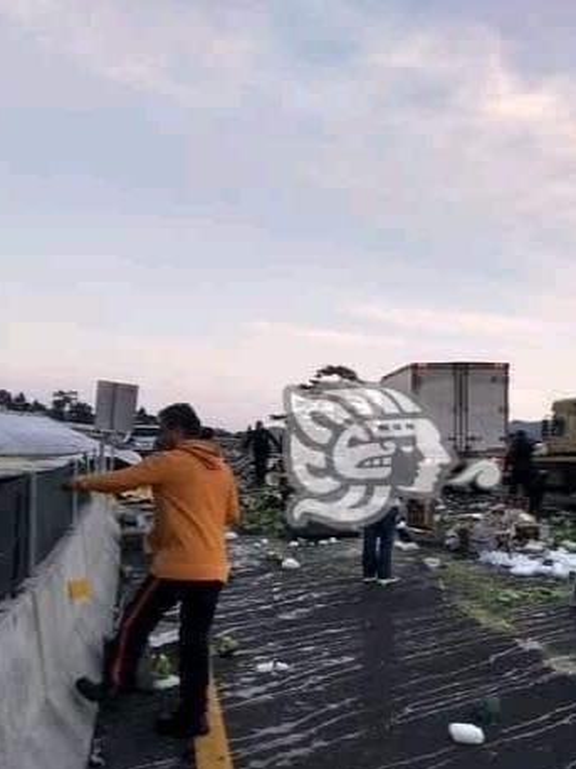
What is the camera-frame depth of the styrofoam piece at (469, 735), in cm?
560.2
